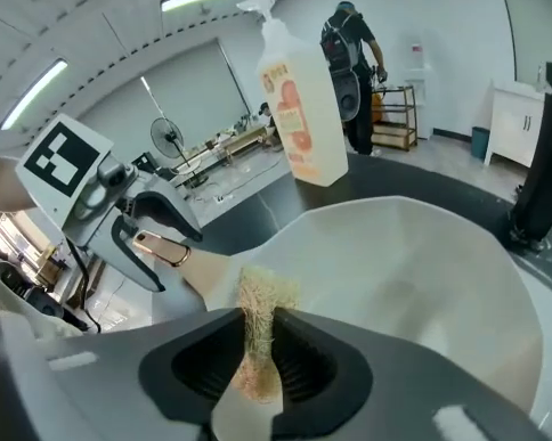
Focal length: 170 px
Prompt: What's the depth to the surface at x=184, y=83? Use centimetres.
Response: 264.0

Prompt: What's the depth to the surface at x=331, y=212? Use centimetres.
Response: 20.6

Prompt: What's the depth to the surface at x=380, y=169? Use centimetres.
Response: 27.8

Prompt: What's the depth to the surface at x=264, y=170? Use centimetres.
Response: 255.2

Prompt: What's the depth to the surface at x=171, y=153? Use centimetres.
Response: 279.0

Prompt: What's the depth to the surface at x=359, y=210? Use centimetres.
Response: 20.3

